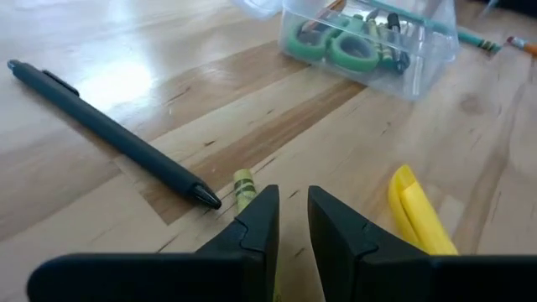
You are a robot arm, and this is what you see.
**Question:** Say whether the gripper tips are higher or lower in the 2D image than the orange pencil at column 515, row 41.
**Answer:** The gripper tips are lower in the 2D image.

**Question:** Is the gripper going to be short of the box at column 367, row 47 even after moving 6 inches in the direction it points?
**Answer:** No.

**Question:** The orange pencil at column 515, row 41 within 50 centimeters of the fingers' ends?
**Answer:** Yes.

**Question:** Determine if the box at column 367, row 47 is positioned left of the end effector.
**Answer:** No.

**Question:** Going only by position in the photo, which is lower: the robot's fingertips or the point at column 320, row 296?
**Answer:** In the photo, the point at column 320, row 296 appears lower than the robot's fingertips.

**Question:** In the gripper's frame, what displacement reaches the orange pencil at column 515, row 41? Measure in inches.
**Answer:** Shift 9.3 inches to the right, 2.7 inches up and 7.8 inches forward.

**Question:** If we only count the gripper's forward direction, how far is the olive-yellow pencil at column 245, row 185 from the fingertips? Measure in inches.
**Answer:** 0.3 inches in the pointing direction.

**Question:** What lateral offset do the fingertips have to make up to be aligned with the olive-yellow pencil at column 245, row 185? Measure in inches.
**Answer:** My estimate is 0.8 inches to the left.

